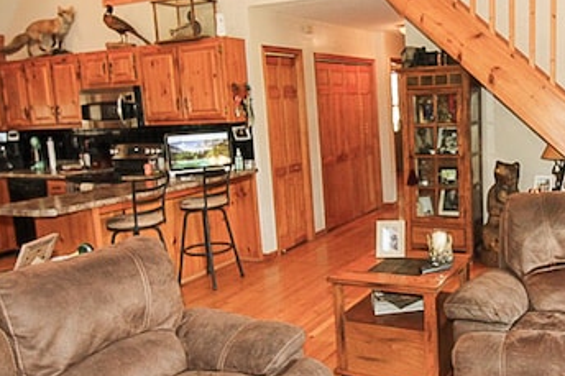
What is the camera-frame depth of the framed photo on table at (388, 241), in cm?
349.0
